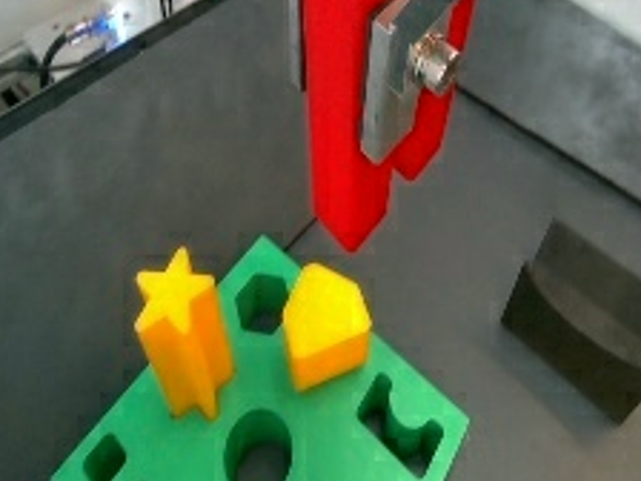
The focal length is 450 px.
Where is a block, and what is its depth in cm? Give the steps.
Location: (327, 324)
Endpoints: (284, 326), (370, 326)
Apparent size = 370 - 284 = 86 px
Real size: about 6.6 cm
Depth = focal length * real size / apparent size = 450 * 6.6 / 86 = 34.5 cm
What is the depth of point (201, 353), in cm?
31.5
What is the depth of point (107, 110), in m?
0.411
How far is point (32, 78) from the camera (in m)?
0.699
